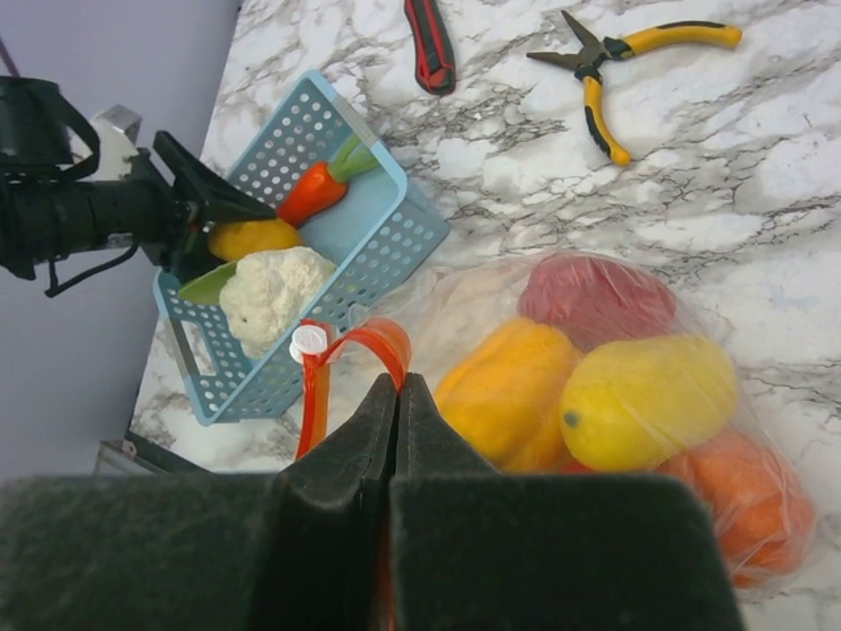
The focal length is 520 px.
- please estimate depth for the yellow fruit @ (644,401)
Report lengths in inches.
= 8.8
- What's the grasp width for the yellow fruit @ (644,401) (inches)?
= 2.4
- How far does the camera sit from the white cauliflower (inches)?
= 18.3
